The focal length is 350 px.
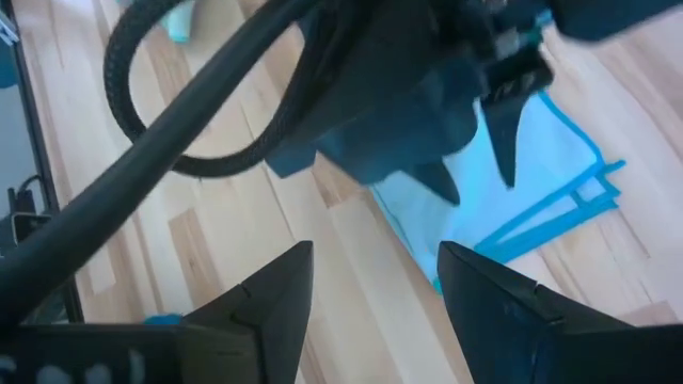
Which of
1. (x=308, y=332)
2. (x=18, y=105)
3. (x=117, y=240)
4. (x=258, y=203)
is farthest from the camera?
(x=18, y=105)

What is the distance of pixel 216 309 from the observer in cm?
6.4

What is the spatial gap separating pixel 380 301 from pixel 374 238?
0.192ft

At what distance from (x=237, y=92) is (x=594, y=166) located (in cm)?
36.5

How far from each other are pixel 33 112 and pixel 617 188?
69.2 cm

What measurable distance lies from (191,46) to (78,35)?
0.193m

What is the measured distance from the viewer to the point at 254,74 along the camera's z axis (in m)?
0.396

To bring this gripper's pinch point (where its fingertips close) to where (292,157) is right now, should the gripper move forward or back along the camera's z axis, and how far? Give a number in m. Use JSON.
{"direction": "forward", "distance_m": 0.070}

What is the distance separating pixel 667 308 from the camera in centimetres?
26.8

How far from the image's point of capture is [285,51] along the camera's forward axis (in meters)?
0.390

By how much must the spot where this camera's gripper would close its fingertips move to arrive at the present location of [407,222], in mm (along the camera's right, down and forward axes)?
(49, 8, 218)

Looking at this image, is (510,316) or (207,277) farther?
(207,277)

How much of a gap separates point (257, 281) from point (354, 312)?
0.879ft

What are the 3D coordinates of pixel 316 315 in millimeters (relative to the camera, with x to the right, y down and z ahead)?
(-26, 117, 335)

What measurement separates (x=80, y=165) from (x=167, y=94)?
14.8 cm

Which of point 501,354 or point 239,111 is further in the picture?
point 239,111

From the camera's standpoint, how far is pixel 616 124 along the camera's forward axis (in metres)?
0.297

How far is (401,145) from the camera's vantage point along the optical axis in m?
0.115

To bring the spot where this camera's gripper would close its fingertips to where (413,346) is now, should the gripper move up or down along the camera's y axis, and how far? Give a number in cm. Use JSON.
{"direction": "down", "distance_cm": 11.7}

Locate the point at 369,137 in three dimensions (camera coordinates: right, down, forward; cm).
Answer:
(0.8, -1.8, 11.2)

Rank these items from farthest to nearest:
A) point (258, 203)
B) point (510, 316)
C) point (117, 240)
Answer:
point (117, 240) → point (258, 203) → point (510, 316)

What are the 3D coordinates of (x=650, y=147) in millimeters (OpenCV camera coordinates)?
(257, -39, 288)

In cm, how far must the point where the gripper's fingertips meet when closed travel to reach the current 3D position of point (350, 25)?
7.4

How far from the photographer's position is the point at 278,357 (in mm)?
70

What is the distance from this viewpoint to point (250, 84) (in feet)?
1.295

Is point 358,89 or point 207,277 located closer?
point 358,89

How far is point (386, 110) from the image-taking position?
100 mm
